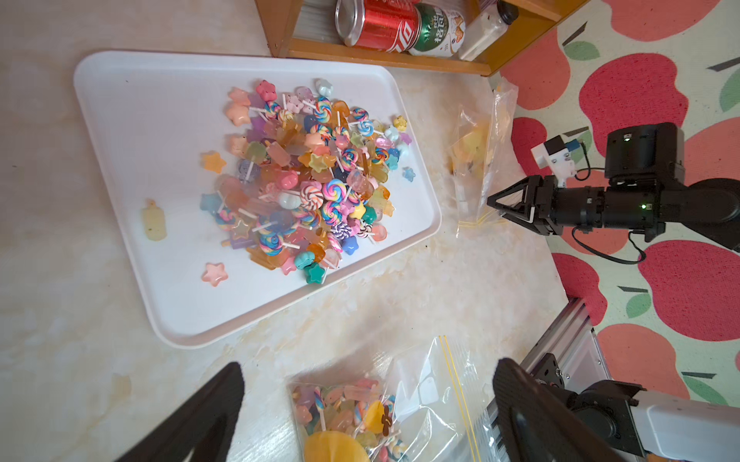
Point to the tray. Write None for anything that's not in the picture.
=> (141, 120)
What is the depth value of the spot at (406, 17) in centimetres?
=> 36.3 cm
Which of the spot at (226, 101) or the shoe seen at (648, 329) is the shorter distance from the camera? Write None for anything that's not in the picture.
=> None
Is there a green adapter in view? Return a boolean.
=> false
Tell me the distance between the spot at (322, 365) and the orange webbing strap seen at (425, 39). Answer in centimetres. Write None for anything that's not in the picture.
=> None
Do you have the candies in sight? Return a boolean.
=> true
